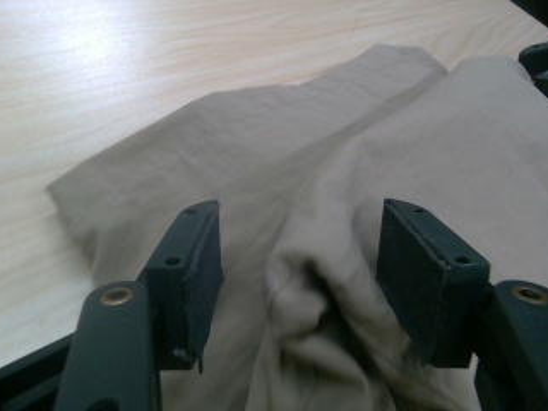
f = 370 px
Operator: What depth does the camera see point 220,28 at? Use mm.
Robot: 239 mm
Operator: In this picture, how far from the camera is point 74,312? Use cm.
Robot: 12.2 cm
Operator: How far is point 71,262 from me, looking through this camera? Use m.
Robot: 0.126 m
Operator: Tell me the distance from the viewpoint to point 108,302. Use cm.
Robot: 6.5 cm
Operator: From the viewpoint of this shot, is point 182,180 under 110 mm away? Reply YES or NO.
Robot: NO
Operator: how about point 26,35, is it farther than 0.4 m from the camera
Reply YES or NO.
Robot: NO
